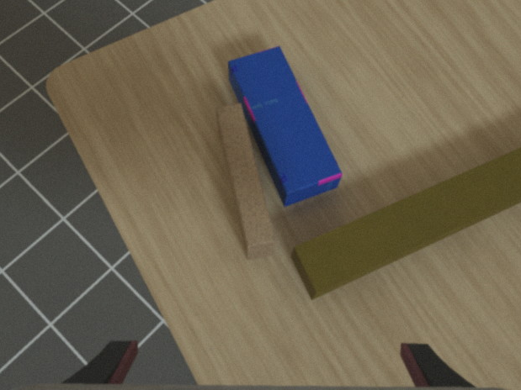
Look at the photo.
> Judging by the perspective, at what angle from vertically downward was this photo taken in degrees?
21
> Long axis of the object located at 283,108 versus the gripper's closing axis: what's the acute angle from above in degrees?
67
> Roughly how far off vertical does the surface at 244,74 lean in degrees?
90
